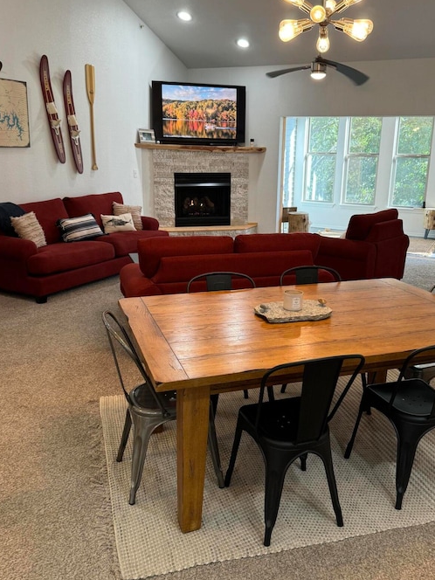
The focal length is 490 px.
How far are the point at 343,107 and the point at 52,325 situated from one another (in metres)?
5.80

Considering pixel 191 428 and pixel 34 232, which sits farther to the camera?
pixel 34 232

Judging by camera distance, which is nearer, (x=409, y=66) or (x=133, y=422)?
(x=133, y=422)

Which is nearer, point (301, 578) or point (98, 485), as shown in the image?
point (301, 578)

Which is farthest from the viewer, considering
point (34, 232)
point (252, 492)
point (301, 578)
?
point (34, 232)

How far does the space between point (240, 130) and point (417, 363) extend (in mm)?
6829

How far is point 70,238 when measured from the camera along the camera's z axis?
5.84 m

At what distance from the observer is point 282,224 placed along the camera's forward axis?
9.66 m

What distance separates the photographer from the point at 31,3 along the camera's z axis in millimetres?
5540

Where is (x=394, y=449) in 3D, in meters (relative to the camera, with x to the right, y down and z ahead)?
(0.97, 0.87, 2.65)

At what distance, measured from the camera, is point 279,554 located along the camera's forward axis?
197cm

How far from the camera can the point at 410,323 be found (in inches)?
92.7

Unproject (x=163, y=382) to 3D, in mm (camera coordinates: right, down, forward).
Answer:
(-189, 327, 1758)

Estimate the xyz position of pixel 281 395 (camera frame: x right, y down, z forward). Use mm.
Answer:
(431, 701, 3260)

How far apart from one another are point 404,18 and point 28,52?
4.57 m

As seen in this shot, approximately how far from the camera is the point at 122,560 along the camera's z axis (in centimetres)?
194

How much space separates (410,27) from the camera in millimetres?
6127

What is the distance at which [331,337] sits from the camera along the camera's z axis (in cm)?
220

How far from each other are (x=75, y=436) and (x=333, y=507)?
144 centimetres

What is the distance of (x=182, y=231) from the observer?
7995mm

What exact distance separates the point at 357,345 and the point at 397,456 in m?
0.57

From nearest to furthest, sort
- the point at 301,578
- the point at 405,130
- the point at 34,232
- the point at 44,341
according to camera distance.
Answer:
the point at 301,578 < the point at 44,341 < the point at 34,232 < the point at 405,130

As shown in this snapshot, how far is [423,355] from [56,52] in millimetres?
5729
